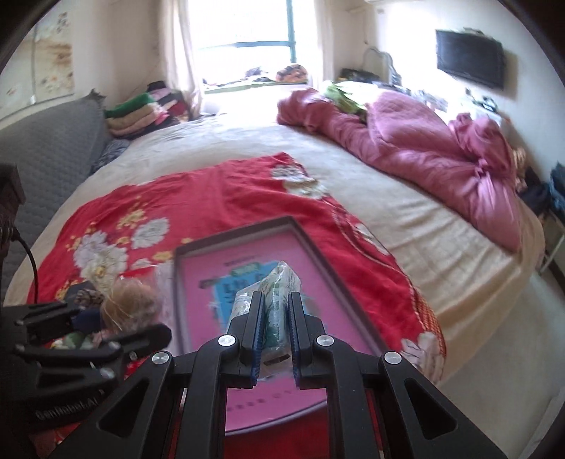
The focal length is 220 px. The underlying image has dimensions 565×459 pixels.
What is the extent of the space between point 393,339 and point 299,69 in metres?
3.24

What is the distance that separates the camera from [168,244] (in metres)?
0.41

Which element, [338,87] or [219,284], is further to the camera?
[338,87]

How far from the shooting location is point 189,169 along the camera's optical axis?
69.9 centimetres

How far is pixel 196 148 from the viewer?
88.8 centimetres

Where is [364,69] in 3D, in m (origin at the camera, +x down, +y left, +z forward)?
(-2.603, -1.297, 2.341)

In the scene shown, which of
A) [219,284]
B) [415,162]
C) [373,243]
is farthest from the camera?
[415,162]

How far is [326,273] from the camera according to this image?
0.32 metres

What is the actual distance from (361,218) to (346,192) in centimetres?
11.4

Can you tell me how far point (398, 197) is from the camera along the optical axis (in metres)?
0.49

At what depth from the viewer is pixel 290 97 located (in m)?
0.93

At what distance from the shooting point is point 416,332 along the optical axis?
0.23m

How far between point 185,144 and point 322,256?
1005mm

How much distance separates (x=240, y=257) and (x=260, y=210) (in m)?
0.14

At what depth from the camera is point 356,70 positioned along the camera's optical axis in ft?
7.61

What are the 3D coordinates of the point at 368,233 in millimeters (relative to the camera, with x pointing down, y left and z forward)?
(-14, -164, 376)

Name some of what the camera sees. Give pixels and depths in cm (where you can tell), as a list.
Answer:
- tissue pack [274, 298]
- tray [320, 254]: 32.9 cm

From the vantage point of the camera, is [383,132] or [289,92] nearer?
[383,132]
